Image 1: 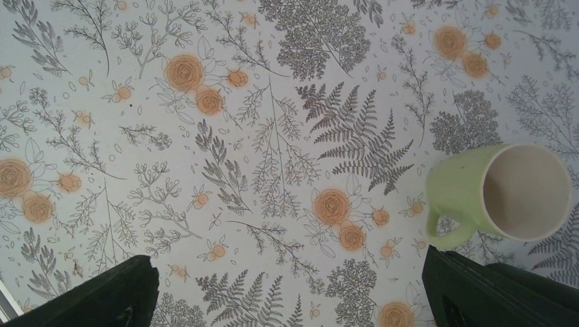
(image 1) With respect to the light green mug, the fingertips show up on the left side of the frame.
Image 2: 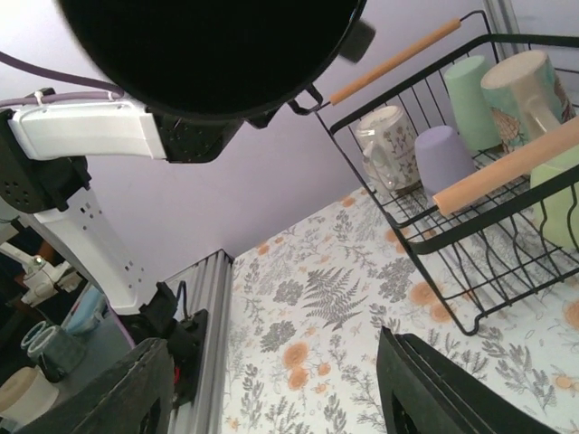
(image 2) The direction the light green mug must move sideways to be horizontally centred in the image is left.
